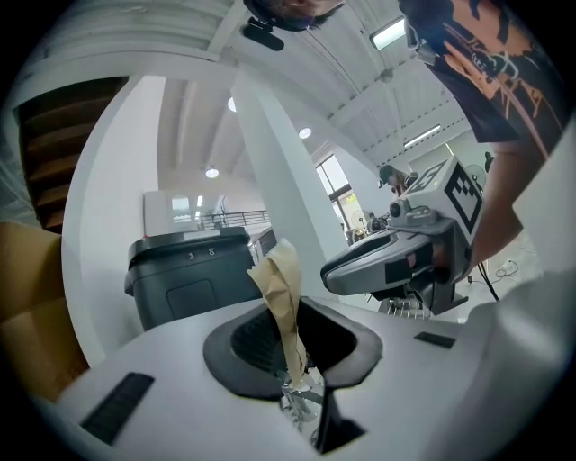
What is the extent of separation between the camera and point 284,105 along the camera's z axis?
1.256 metres

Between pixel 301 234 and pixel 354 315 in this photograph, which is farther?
pixel 301 234

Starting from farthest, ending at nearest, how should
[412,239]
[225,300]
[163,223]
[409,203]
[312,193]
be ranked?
[163,223]
[312,193]
[225,300]
[409,203]
[412,239]

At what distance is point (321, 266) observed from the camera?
1.571ft

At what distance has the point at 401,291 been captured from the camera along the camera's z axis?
0.130m

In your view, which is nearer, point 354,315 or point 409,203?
point 354,315

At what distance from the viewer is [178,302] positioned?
33.9 centimetres

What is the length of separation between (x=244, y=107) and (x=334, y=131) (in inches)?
72.07

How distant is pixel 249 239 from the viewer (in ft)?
2.120

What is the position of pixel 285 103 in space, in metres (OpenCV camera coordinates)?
(-0.030, -1.449, 1.226)

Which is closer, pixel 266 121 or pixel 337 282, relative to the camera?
pixel 337 282

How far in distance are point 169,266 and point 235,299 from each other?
0.269 metres

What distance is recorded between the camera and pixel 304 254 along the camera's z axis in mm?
532

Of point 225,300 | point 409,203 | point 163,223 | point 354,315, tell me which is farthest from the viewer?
point 163,223

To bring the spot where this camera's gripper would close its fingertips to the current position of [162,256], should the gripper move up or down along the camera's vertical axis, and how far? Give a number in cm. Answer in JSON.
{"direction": "down", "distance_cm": 3.6}

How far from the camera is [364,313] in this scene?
0.209 ft

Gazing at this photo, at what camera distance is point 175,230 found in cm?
115.9

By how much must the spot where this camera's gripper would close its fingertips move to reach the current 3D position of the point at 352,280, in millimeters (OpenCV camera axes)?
(49, -8, 1)

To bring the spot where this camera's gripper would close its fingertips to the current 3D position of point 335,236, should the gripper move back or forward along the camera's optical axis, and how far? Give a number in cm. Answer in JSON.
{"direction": "forward", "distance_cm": 43.1}

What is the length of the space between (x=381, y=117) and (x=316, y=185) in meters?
3.033

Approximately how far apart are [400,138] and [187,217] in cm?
504.2

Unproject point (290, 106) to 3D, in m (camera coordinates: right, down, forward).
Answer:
(0.022, -1.458, 1.290)

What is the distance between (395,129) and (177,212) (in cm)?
455.8

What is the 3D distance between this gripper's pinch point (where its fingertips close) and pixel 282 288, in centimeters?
3.1

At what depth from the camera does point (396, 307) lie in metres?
1.008

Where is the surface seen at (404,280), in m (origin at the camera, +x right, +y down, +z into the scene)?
(0.104, 0.046, 0.096)

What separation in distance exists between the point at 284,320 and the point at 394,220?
16.5cm
